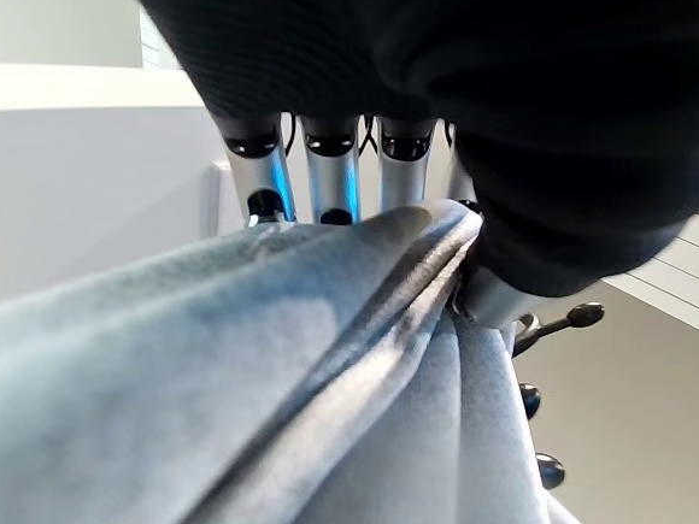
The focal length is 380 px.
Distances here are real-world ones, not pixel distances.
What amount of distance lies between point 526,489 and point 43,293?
11.7 cm

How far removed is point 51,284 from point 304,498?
30.2 cm

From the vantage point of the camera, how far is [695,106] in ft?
0.149

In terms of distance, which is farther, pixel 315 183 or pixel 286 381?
pixel 315 183

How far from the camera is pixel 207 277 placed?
0.092 metres

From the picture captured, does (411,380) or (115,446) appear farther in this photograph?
(411,380)

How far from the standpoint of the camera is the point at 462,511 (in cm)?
8.3

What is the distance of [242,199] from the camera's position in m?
0.129

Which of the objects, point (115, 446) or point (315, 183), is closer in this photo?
point (115, 446)

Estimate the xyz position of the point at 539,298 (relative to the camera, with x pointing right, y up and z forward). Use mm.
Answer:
(45, -9, 87)

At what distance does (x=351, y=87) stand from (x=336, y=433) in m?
0.072

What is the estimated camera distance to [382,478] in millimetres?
83

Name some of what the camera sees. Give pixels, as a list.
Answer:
- cloth (329, 363)

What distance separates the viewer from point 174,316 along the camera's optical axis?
82 millimetres

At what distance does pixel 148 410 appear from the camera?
73 mm

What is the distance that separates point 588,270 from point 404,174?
0.073 meters

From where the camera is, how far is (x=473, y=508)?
0.084 m

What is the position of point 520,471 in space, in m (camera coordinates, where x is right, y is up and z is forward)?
(0.041, -0.050, 0.087)
